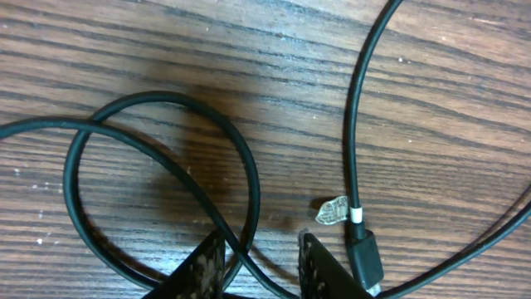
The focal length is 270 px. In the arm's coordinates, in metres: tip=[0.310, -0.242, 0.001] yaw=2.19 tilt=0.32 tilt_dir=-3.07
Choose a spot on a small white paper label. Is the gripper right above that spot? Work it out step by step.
Small white paper label: pixel (333, 214)
Going straight down, the gripper lands at: (259, 233)
Offset right in the image ~ 0.028 m
Offset up in the image ~ 0.008 m
Image right, in the arm's axes = (cos(yaw), sin(yaw)) = (cos(2.19), sin(2.19)) = (-0.580, 0.814)
Image up, in the arm's axes = (-sin(yaw), cos(yaw)) = (-0.814, -0.580)
Move = offset right * image right + offset up * image up = 0.028 * (-0.580, 0.814) + 0.008 * (-0.814, -0.580) = (-0.023, 0.018) m
New position = tip + move = (0.310, -0.242) + (-0.023, 0.018) = (0.287, -0.224) m
Distance to move = sqrt((-0.023)**2 + 0.018**2) = 0.029 m
Lined up (within 0.02 m)? 0.029 >= 0.02, so no
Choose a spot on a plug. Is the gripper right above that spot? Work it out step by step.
Plug: pixel (362, 247)
Going straight down, the gripper lands at: (259, 233)
Offset right in the image ~ 0.039 m
Offset up in the image ~ -0.006 m
Image right, in the arm's axes = (cos(yaw), sin(yaw)) = (cos(2.19), sin(2.19)) = (-0.580, 0.814)
Image up, in the arm's axes = (-sin(yaw), cos(yaw)) = (-0.814, -0.580)
Move = offset right * image right + offset up * image up = 0.039 * (-0.580, 0.814) + (-0.006) * (-0.814, -0.580) = (-0.018, 0.035) m
New position = tip + move = (0.310, -0.242) + (-0.018, 0.035) = (0.292, -0.207) m
Distance to move = sqrt((-0.018)**2 + 0.035**2) = 0.039 m
Lined up (within 0.02 m)? 0.039 >= 0.02, so no
